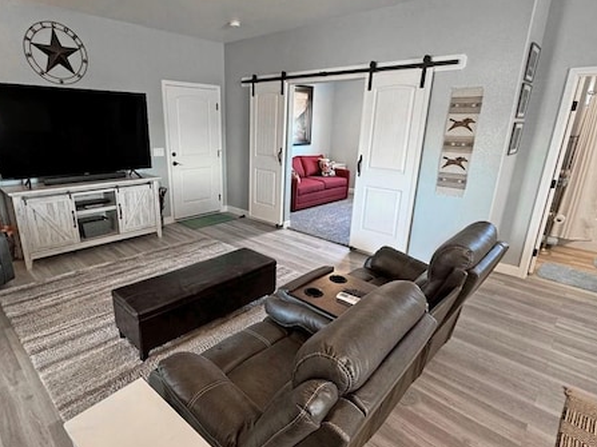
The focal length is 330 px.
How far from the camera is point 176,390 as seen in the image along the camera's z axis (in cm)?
124

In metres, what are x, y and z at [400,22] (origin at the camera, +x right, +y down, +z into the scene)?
(1.01, -2.06, 3.56)

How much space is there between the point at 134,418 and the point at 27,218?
10.3 ft

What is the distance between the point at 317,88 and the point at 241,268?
5.72 meters

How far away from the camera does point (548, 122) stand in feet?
11.3

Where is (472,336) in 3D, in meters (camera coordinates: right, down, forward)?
(1.29, 0.86, 2.69)

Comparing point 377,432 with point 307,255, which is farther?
point 307,255

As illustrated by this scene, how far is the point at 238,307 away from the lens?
258cm

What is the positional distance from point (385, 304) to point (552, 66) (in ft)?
11.2

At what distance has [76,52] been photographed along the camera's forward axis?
3.65 m

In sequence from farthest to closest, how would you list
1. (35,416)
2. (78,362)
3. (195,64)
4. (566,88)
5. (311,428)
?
1. (195,64)
2. (566,88)
3. (78,362)
4. (35,416)
5. (311,428)

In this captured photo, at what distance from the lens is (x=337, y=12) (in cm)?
377

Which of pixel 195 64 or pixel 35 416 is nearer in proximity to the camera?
pixel 35 416

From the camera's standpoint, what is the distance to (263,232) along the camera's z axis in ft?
15.8

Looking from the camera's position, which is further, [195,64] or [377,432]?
[195,64]

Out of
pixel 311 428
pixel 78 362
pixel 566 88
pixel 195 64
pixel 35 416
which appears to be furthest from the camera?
pixel 195 64

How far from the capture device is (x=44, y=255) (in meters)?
3.34

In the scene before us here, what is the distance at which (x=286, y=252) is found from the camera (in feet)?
13.5

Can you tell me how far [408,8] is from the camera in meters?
3.49

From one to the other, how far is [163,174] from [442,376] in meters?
4.22

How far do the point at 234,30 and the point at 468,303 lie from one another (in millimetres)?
4195

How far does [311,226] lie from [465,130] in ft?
8.20

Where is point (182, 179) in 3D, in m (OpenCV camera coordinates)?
(-1.83, -0.68, 5.02)
